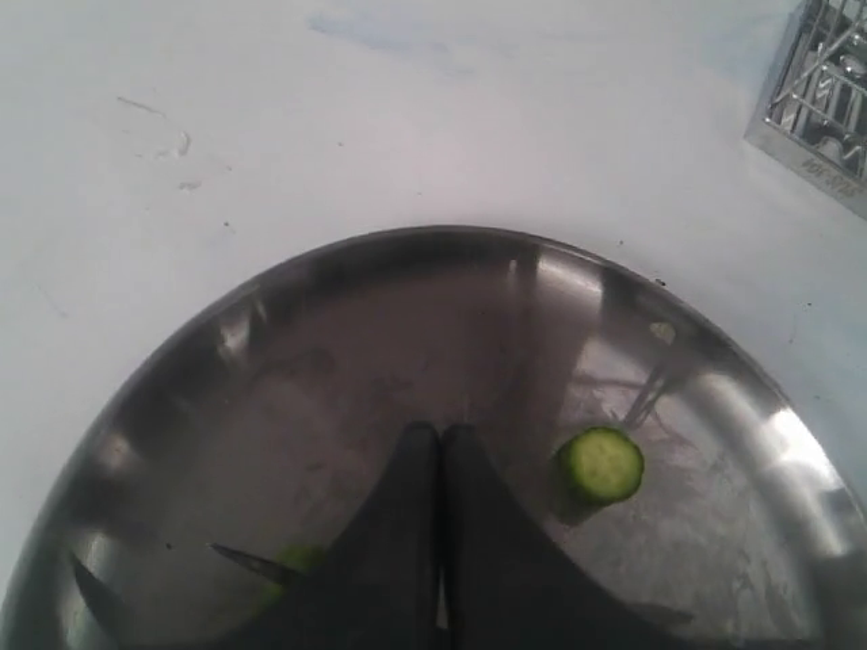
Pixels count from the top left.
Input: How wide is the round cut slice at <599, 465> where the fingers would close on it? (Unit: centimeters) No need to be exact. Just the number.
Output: 3
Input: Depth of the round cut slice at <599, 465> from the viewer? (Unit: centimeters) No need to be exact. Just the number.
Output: 21
